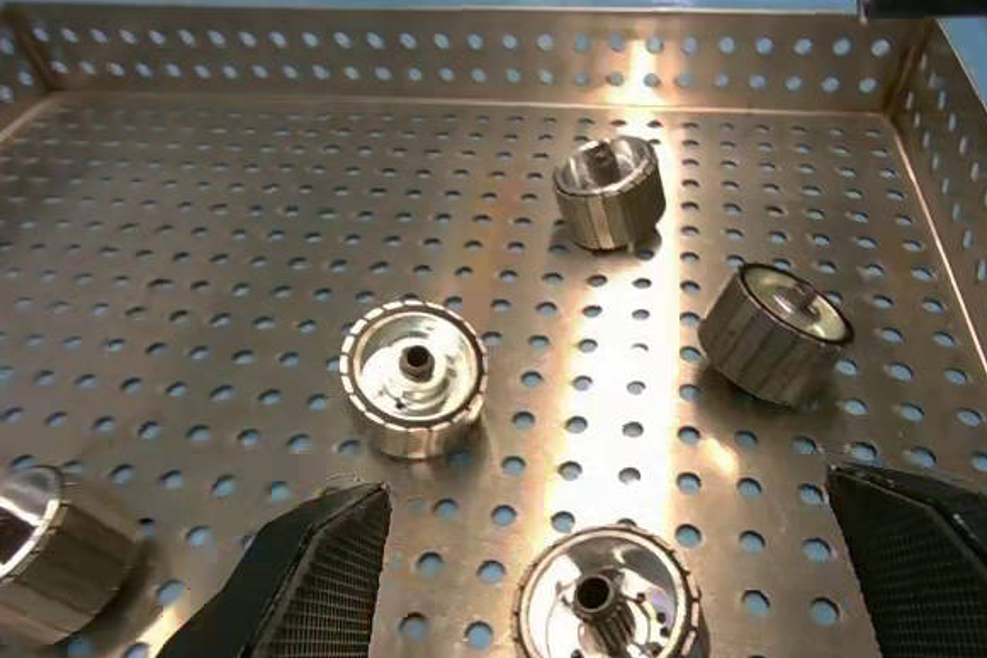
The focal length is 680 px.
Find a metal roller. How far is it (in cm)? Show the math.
Pixel: (772, 332)
Edges: (717, 297), (830, 372)
Apparent span = √((830 - 717)² + (372 - 297)²) = 136 px
Actual span ≈ 3.7 cm
Distance = focal length × actual span / apparent span = 680 × 3.7 / 136 = 18.5 cm
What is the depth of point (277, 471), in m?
0.194
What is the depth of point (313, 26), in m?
0.312
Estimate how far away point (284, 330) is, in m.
0.228
